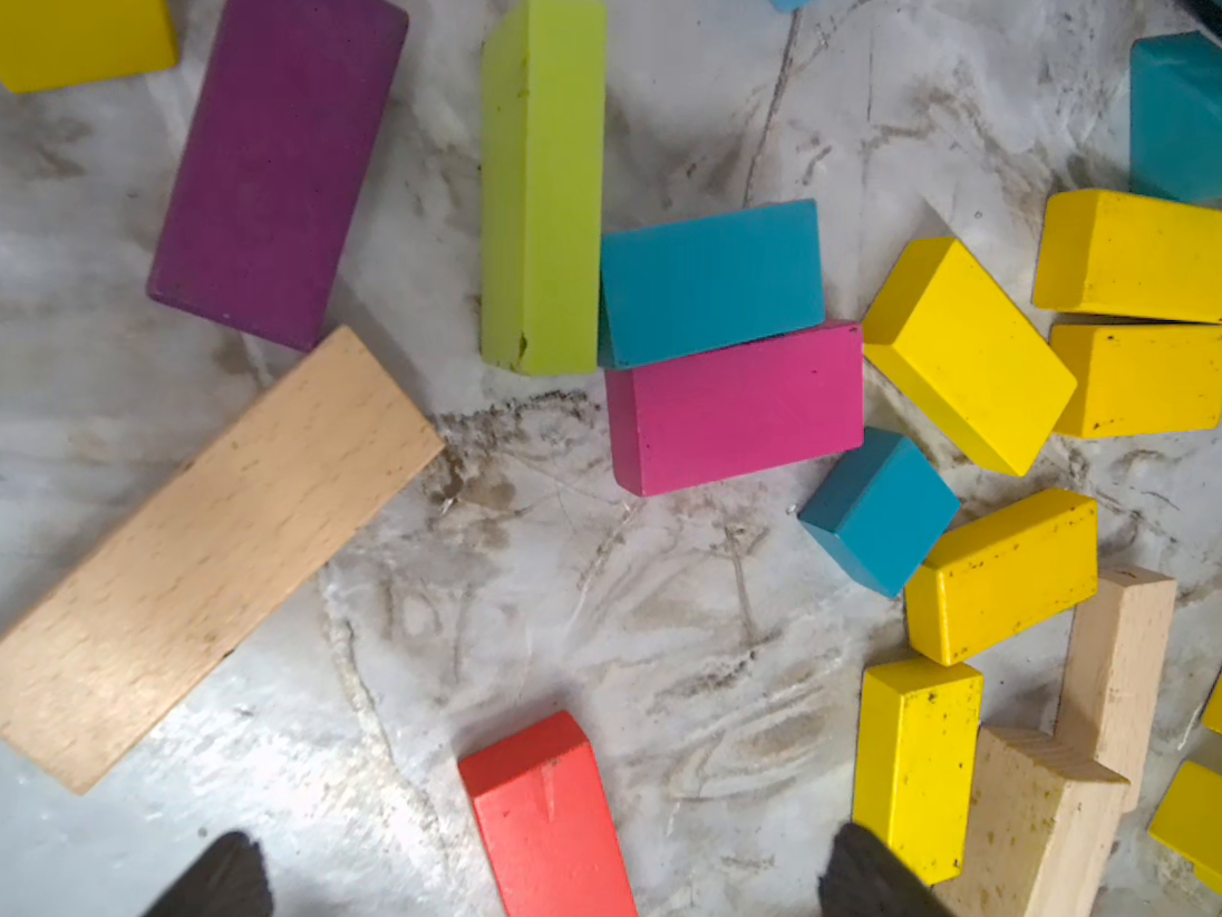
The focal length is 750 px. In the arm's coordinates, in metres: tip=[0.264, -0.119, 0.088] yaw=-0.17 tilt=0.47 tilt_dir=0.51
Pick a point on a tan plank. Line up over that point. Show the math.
Tan plank: at (196, 562)
Where the gripper would land: (417, 622)
Gap right in the image ≈ -0.042 m
Gap up in the image ≈ 0.022 m
Image right, in the arm's axes = (cos(yaw), sin(yaw)) = (cos(-0.17), sin(-0.17)) = (0.986, -0.169)
Image up, in the arm's axes = (-sin(yaw), cos(yaw)) = (0.169, 0.986)
Move = gap right × image right + gap up × image up = -0.042 × (0.986, -0.169) + 0.022 × (0.169, 0.986) = (-0.038, 0.029) m
New position = tip + move = (0.264, -0.119) + (-0.038, 0.029) = (0.226, -0.090) m
Distance to move = √((-0.038)² + 0.029²) = 0.048 m
Lined up before the move (within 0.02 m)? 0.048 ≥ 0.02, so no
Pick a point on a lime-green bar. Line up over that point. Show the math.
Lime-green bar: at (543, 185)
Where the gripper would land: (417, 622)
Gap right in the image ≈ 0.018 m
Gap up in the image ≈ 0.084 m
Image right, in the arm's axes = (cos(yaw), sin(yaw)) = (cos(-0.17), sin(-0.17)) = (0.986, -0.169)
Image up, in the arm's axes = (-sin(yaw), cos(yaw)) = (0.169, 0.986)
Move = gap right × image right + gap up × image up = 0.018 × (0.986, -0.169) + 0.084 × (0.169, 0.986) = (0.032, 0.080) m
New position = tip + move = (0.264, -0.119) + (0.032, 0.080) = (0.296, -0.039) m
Distance to move = √(0.032² + 0.080²) = 0.086 m
Lined up before the move (within 0.02 m)? 0.086 ≥ 0.02, so no
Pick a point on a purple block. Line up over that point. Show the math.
Purple block: at (282, 140)
Where the gripper would land: (417, 622)
Gap right in the image ≈ -0.024 m
Gap up in the image ≈ 0.091 m
Image right, in the arm's axes = (cos(yaw), sin(yaw)) = (cos(-0.17), sin(-0.17)) = (0.986, -0.169)
Image up, in the arm's axes = (-sin(yaw), cos(yaw)) = (0.169, 0.986)
Move = gap right × image right + gap up × image up = -0.024 × (0.986, -0.169) + 0.091 × (0.169, 0.986) = (-0.008, 0.094) m
New position = tip + move = (0.264, -0.119) + (-0.008, 0.094) = (0.256, -0.025) m
Distance to move = √((-0.008)² + 0.094²) = 0.094 m
Lined up before the move (within 0.02 m)? 0.094 ≥ 0.02, so no
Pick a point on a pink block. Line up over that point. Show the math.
Pink block: at (735, 411)
Where the gripper would land: (417, 622)
Gap right in the image ≈ 0.070 m
Gap up in the image ≈ 0.042 m
Image right, in the arm's axes = (cos(yaw), sin(yaw)) = (cos(-0.17), sin(-0.17)) = (0.986, -0.169)
Image up, in the arm's axes = (-sin(yaw), cos(yaw)) = (0.169, 0.986)
Move = gap right × image right + gap up × image up = 0.070 × (0.986, -0.169) + 0.042 × (0.169, 0.986) = (0.076, 0.030) m
New position = tip + move = (0.264, -0.119) + (0.076, 0.030) = (0.340, -0.089) m
Distance to move = √(0.076² + 0.030²) = 0.082 m
Lined up before the move (within 0.02 m)? 0.082 ≥ 0.02, so no
